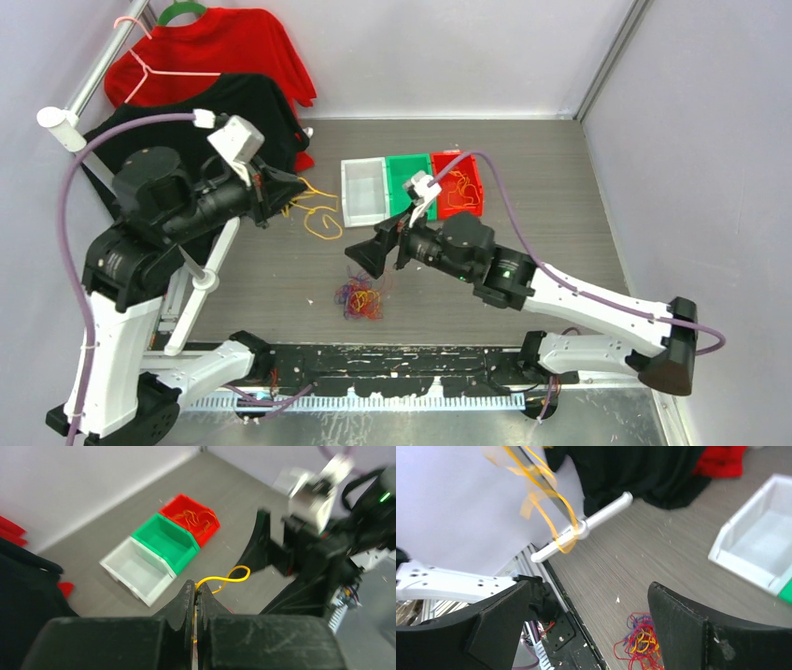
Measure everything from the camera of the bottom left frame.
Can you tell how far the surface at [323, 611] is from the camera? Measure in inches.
It's 9.3 in away.
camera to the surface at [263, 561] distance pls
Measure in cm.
About 32.3 cm.
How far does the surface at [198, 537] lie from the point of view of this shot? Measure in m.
Approximately 0.676 m.
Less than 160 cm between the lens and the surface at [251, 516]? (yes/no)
yes
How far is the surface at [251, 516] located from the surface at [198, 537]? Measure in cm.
Looks like 24.6 cm.
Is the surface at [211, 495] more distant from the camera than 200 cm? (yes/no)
no
